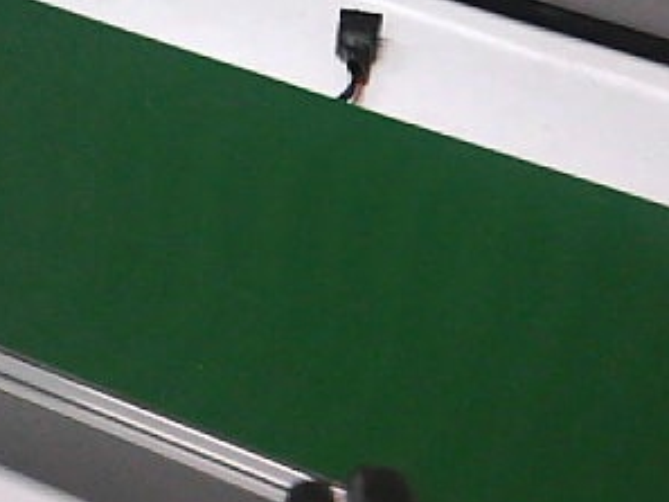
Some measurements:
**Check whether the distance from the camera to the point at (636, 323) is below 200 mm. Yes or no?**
no

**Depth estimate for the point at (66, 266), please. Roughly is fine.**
The point at (66, 266) has a depth from the camera of 345 mm.

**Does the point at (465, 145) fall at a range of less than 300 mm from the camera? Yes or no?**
no

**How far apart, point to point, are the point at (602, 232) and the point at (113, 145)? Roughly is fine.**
The distance separating the point at (602, 232) and the point at (113, 145) is roughly 168 mm.

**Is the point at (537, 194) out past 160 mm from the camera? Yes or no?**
yes

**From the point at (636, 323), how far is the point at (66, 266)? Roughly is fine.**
The straight-line distance between the point at (636, 323) and the point at (66, 266) is 178 mm.

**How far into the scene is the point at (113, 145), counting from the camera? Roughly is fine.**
The range from the camera to the point at (113, 145) is 382 mm.

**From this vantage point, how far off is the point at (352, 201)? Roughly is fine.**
From the lens, the point at (352, 201) is about 371 mm away.

